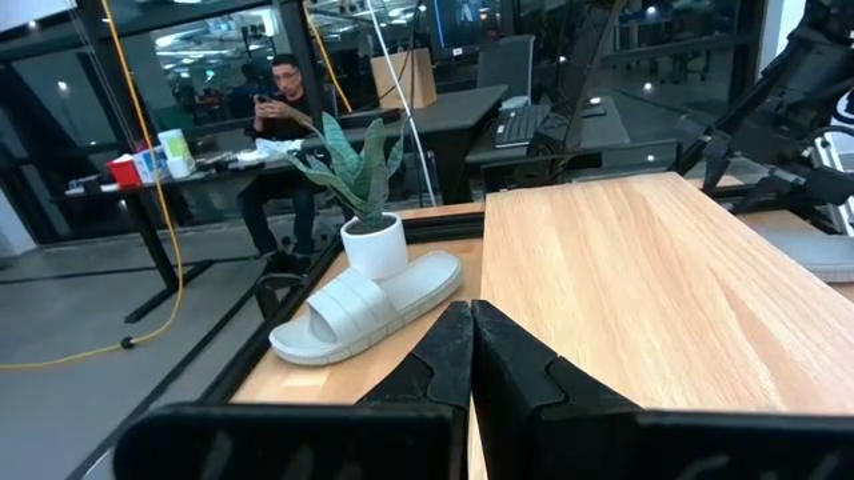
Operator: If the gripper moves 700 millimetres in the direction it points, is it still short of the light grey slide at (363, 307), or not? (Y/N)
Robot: N
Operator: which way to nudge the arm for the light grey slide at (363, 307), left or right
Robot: left
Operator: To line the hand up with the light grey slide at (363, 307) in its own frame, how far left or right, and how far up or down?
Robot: left by 90 millimetres, then down by 185 millimetres
